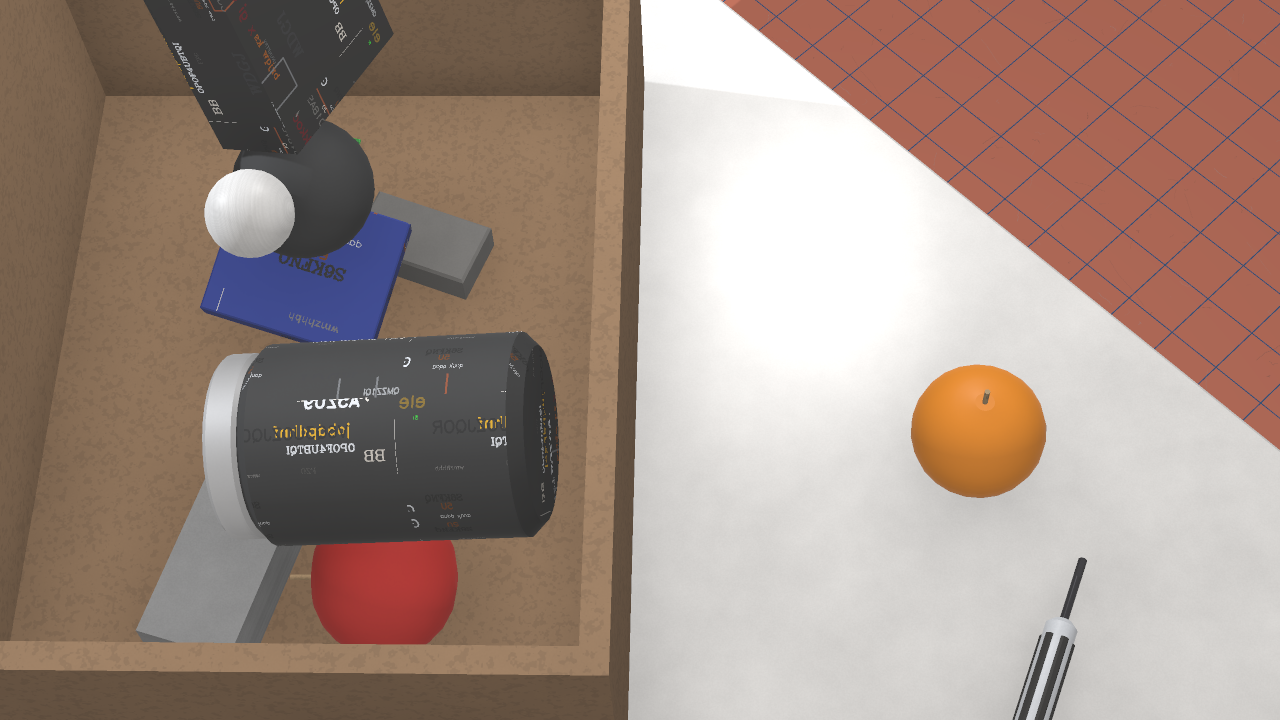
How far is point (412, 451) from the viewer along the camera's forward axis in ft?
2.859

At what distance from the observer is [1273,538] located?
3.294 ft

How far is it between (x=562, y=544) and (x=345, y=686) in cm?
21.1

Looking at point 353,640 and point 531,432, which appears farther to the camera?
point 353,640

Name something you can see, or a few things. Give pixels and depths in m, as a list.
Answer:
- jar [383, 440]: 0.873 m

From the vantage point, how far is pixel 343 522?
0.891 m

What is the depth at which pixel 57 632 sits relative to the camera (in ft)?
3.270

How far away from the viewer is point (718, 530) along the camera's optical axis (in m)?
1.015

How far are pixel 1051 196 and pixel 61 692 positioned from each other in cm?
121.8

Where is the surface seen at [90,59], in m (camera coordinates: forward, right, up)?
(1.118, -0.287, 0.157)

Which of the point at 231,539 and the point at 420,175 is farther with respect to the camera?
the point at 420,175

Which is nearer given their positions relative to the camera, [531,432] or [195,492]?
[531,432]

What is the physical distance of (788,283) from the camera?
1.080 metres

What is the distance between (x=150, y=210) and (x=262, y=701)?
36.3cm

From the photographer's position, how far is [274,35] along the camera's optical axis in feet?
3.098

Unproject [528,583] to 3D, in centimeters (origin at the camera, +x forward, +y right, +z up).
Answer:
(100.1, -5.2, -10.5)

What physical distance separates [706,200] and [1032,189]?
826mm

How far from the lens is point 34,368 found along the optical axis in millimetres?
1029
